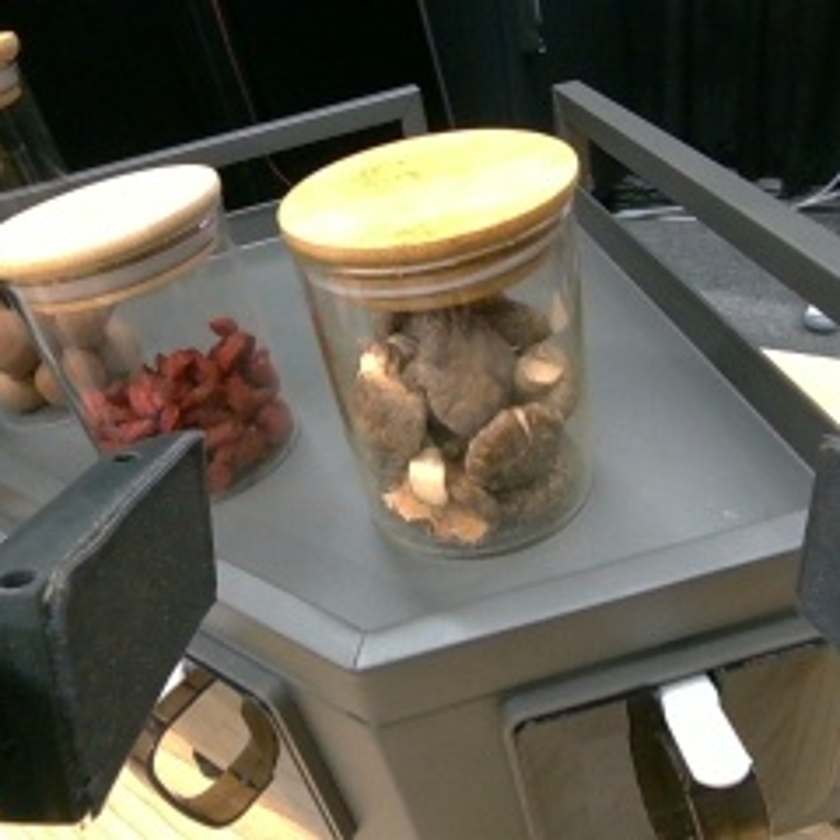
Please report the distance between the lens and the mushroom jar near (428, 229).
6 in
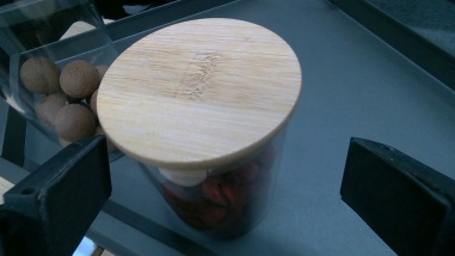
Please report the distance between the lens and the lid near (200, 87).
3 in
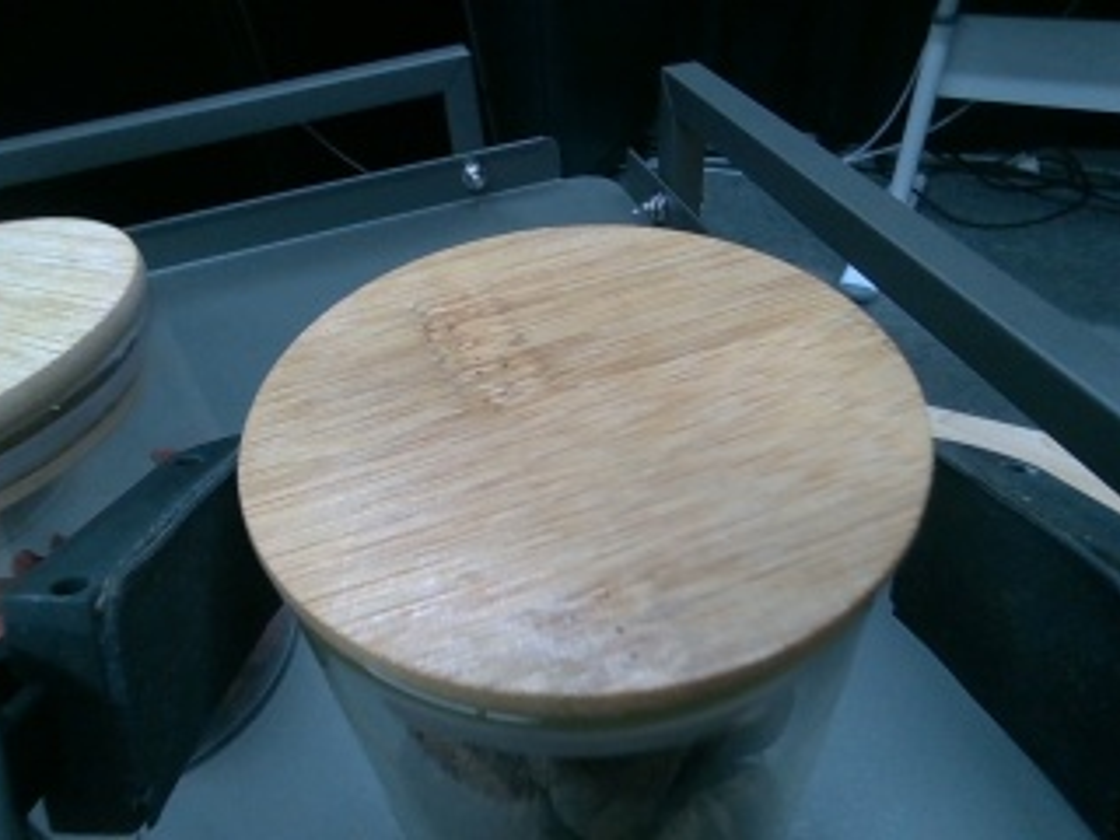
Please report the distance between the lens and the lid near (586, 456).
3 in
